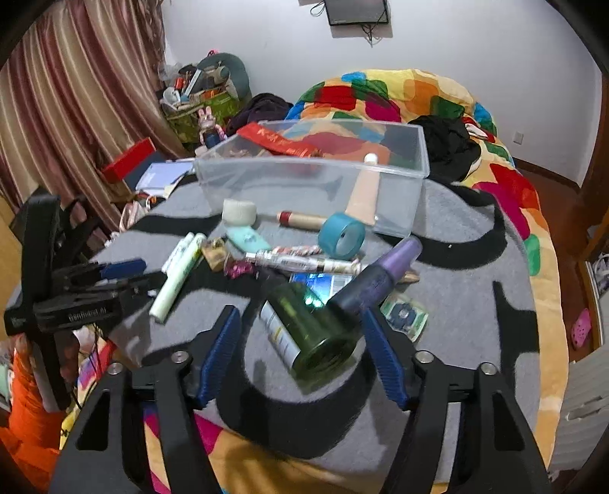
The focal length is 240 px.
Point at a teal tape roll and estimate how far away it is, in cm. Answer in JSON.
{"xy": [341, 234], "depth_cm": 17.6}
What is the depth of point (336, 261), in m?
0.183
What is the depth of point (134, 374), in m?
0.063
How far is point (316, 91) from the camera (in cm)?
74.5
